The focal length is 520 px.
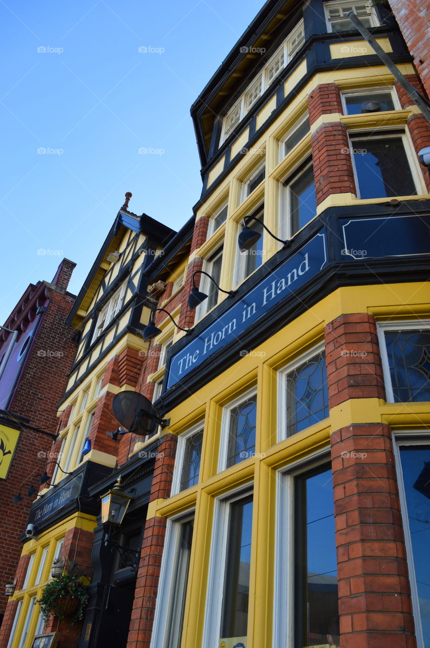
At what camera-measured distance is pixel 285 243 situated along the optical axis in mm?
6297

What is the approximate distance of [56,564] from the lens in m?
9.77

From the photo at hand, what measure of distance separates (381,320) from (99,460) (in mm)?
7949

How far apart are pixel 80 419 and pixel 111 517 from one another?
19.2 ft

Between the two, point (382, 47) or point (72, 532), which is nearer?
point (382, 47)

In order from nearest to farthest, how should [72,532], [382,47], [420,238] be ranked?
[420,238], [382,47], [72,532]

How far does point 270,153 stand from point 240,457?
4.78 metres

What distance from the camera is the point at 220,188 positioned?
9570 mm

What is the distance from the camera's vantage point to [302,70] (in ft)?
27.1

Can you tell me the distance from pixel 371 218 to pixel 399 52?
12.1ft

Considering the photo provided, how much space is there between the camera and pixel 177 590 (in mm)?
6047

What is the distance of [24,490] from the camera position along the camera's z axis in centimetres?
1445

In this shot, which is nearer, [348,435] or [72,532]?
[348,435]

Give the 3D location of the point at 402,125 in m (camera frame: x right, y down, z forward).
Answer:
(2.44, -2.58, 6.75)

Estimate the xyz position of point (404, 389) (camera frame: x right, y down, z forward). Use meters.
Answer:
(1.64, 0.56, 4.47)

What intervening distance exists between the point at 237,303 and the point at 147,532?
318 centimetres

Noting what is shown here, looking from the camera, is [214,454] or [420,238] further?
[214,454]

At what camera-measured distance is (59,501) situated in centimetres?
1155

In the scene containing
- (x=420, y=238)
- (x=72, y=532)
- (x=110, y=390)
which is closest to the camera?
(x=420, y=238)

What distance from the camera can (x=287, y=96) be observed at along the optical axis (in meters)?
8.19

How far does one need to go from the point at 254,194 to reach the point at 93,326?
32.1ft

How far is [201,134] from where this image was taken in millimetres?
11922

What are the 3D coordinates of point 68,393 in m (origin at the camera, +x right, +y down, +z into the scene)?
(-4.35, 2.04, 15.34)
